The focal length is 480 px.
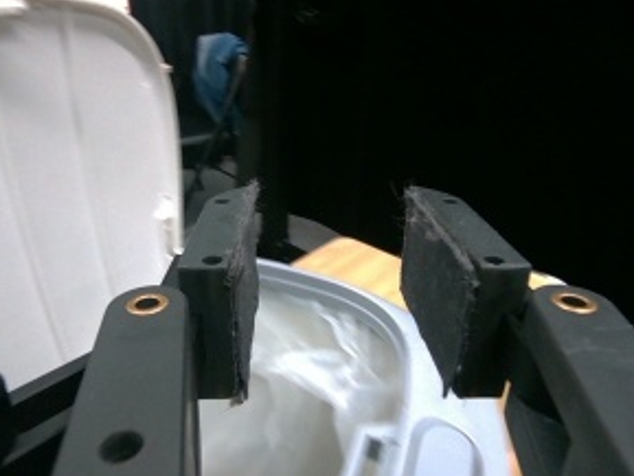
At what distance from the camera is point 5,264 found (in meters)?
0.154

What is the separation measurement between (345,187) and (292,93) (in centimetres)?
37.9

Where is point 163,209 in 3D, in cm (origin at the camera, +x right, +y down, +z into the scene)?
(-7.4, -1.4, 22.7)

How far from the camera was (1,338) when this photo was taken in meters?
0.159

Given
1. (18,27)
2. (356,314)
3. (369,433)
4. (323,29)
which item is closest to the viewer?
(18,27)

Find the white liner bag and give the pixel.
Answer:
[306,406]

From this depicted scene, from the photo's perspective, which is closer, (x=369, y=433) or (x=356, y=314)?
(x=369, y=433)

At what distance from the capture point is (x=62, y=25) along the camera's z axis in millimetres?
151

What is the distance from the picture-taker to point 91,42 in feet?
0.540

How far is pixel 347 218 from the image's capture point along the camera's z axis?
1.717 meters

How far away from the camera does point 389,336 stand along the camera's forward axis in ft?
0.674

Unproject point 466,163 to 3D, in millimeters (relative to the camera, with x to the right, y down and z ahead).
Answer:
(405, -203, 1309)

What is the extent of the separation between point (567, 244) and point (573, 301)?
1.202 m

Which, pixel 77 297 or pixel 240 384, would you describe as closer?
pixel 240 384

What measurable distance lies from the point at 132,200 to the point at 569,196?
113.4 cm

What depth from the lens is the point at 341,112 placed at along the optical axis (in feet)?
5.370

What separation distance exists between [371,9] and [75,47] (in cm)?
146.4

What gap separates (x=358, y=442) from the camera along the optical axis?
0.522 ft
